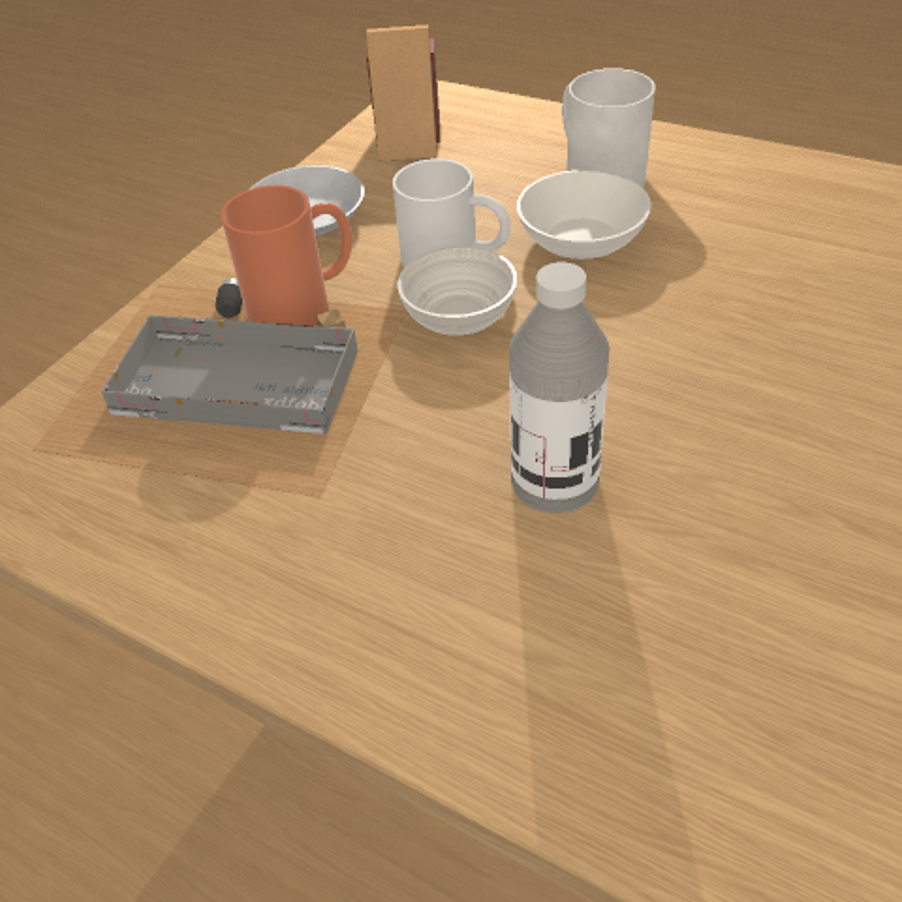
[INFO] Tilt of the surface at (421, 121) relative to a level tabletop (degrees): 77°
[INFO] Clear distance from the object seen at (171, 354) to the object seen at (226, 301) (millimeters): 27 mm
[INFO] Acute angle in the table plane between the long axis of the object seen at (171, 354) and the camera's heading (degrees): 76°
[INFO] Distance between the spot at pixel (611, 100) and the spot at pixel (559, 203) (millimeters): 129 mm
